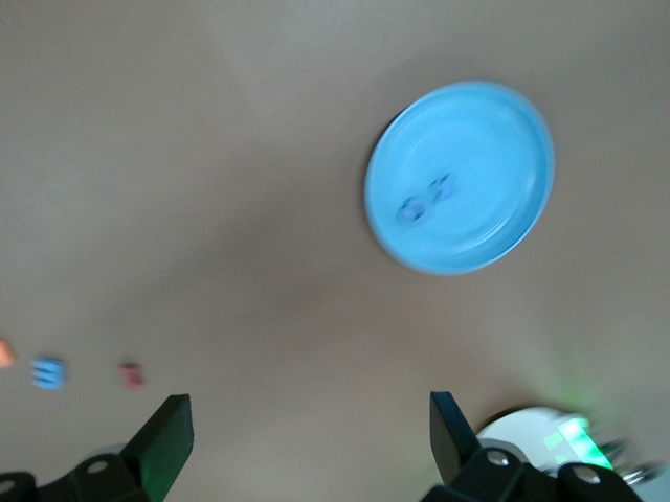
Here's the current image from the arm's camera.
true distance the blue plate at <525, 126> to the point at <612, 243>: 20.1cm
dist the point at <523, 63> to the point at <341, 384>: 42.2cm
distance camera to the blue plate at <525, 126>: 41.0cm
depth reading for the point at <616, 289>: 51.2cm
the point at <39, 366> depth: 46.8cm
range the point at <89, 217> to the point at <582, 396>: 67.4cm
